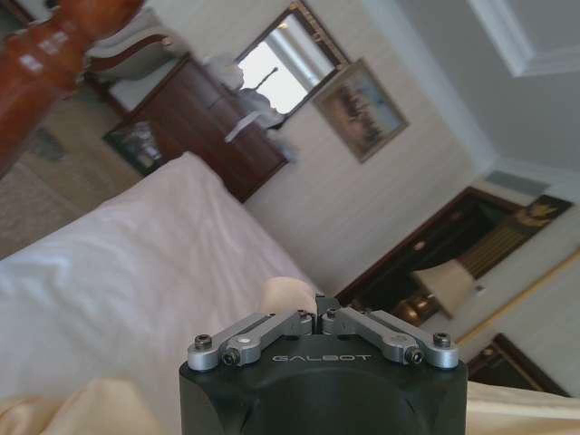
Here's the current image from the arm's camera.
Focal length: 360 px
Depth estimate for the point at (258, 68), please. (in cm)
Roughly 323.0 cm.
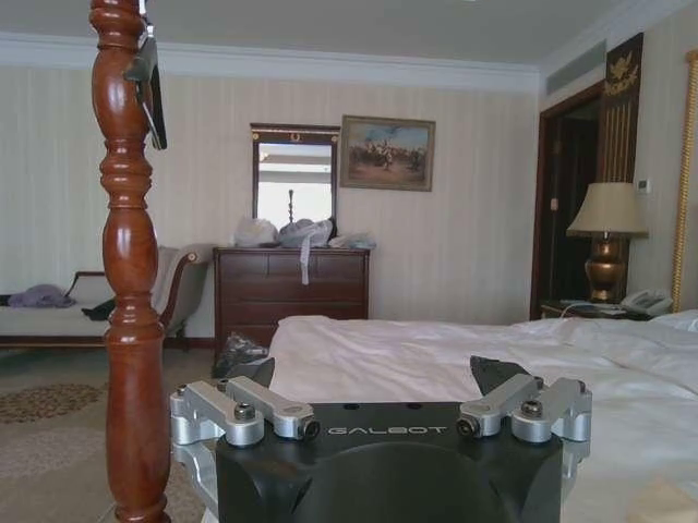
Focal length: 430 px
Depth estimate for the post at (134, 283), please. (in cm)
Roughly 66.6 cm.
